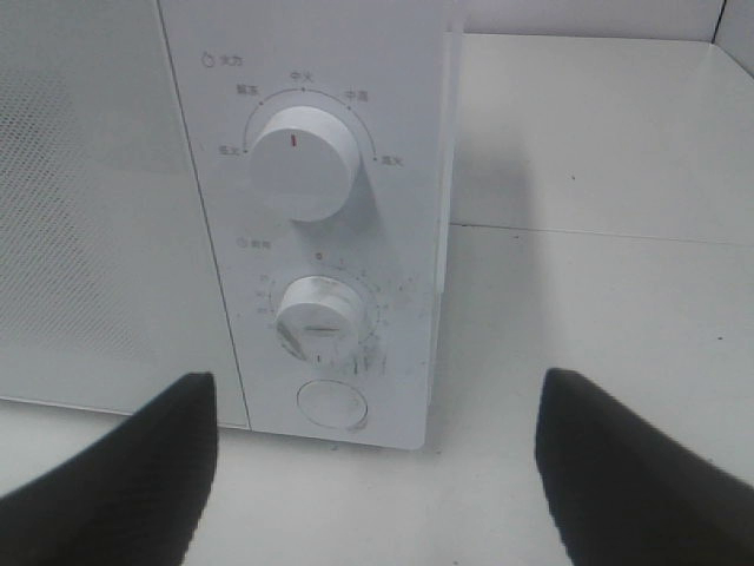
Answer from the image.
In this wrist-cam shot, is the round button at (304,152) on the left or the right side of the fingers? left
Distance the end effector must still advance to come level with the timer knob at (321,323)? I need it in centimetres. 11.4
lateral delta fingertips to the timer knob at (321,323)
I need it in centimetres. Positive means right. -2.0
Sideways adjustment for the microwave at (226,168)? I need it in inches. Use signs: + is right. -2.1
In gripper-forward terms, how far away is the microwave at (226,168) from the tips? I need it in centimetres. 12.1
